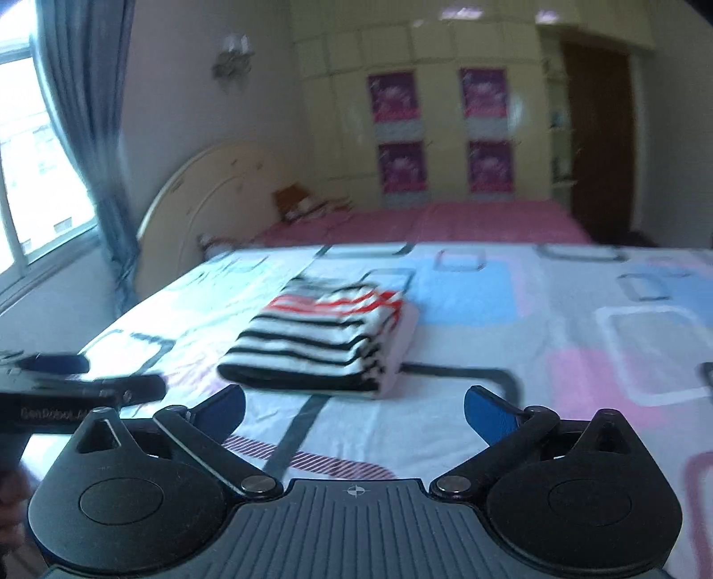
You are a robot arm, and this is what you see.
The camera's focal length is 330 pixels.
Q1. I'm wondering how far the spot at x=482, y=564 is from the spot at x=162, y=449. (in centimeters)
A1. 8.1

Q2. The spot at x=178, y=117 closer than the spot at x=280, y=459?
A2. no

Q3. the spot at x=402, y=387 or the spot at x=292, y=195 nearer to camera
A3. spot at x=402, y=387

